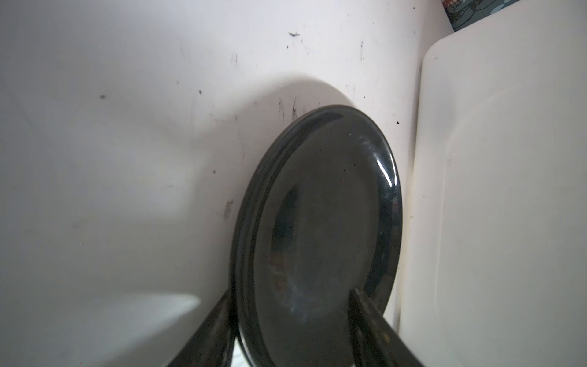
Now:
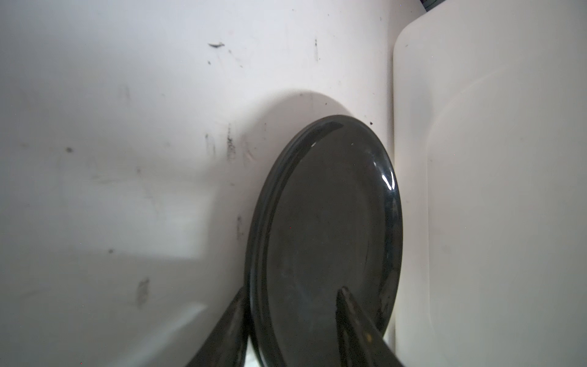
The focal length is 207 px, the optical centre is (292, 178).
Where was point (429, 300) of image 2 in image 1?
[436, 286]
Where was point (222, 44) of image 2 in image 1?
[297, 34]
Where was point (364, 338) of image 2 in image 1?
on the gripper
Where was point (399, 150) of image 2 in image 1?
[420, 149]
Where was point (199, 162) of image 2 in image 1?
[273, 121]
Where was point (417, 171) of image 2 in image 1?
[435, 170]
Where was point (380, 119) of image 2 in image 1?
[405, 120]
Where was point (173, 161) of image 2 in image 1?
[257, 116]
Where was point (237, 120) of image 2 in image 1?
[301, 95]
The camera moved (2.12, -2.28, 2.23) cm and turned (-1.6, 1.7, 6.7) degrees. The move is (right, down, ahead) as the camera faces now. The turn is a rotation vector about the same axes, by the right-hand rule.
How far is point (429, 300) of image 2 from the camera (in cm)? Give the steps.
Match in image 1: (436, 286)
Lens distortion: small, but non-square pixels can throw off triangulation
Depth by eye ≈ 16.7 cm
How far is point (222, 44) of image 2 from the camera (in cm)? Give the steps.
Match in image 1: (297, 34)
Lens distortion: small, but non-square pixels can throw off triangulation
Depth by eye ≈ 9.0 cm
